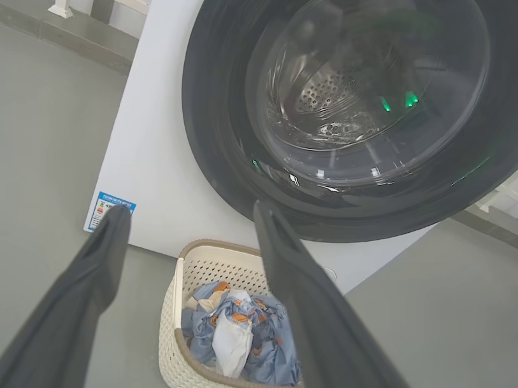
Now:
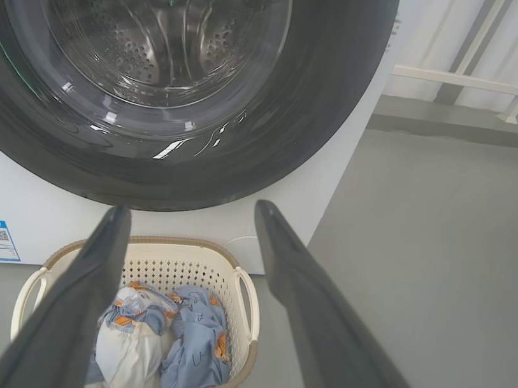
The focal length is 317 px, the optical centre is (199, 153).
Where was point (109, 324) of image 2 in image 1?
[228, 318]
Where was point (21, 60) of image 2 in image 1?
[246, 89]
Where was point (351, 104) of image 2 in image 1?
[472, 200]
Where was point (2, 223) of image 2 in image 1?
[132, 206]
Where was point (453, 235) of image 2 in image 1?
[437, 295]
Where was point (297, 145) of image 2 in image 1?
[417, 215]
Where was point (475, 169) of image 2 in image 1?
[452, 243]
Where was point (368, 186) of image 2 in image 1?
hidden
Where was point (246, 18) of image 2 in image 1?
[416, 110]
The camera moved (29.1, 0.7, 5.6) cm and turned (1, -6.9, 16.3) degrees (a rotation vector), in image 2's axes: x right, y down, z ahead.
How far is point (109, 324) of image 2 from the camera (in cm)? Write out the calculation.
Same point in image 1: (228, 318)
Lens distortion: small
Without the rotation = (228, 318) rotated by (-1, 6.9, -16.3) degrees = (315, 309)
Shift in x = 315 - 109 = 206 px
Pixels from centre = 315 - 199 = 116 px
Depth = (focal length · move right - pixels from centre · move ahead) / shift = (317 · 29.1 - 116 · 5.6) / 206 = (9224.7 - 649.6) / 206 = 8575.1 / 206 = 41.6 cm
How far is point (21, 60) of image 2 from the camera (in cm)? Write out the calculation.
Same point in image 1: (246, 89)
Lens distortion: small
Without the rotation = (246, 89) rotated by (-1, 6.9, -16.3) degrees = (265, 77)
Shift in x = 265 - 21 = 244 px
Pixels from centre = 265 - 199 = 66 px
Depth = (focal length · move right - pixels from centre · move ahead) / shift = (317 · 29.1 - 66 · 5.6) / 244 = (9224.7 - 369.6) / 244 = 8855.1 / 244 = 36.3 cm
